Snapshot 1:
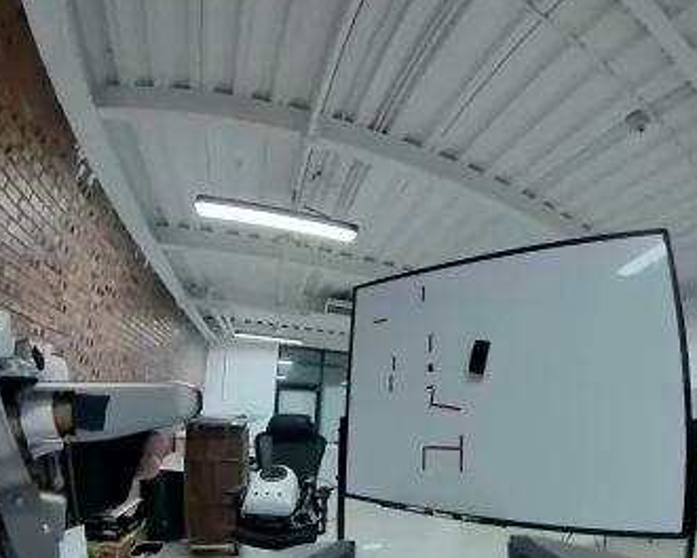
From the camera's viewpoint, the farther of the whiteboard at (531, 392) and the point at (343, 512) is the point at (343, 512).
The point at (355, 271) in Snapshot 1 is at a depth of 3.9 m.
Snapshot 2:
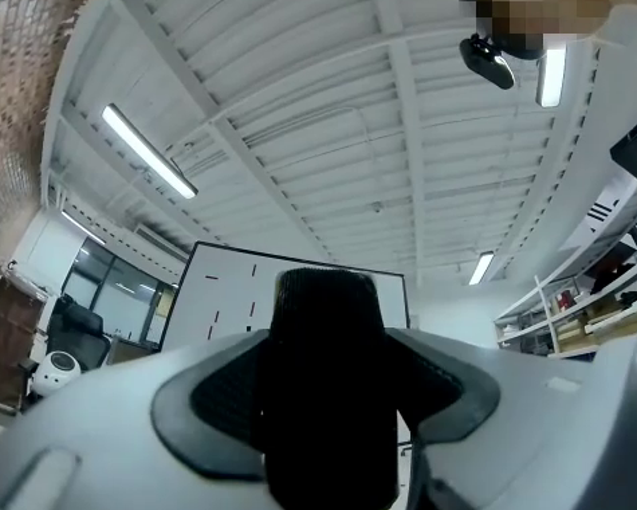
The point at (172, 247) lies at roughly 3.8 m from the camera.
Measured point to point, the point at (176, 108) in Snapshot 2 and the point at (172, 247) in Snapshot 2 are 3.2 m apart.
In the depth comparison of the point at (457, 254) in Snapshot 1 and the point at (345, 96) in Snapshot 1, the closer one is the point at (345, 96) in Snapshot 1.
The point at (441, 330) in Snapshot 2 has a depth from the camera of 3.6 m.
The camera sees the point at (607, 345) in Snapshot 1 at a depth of 0.7 m.
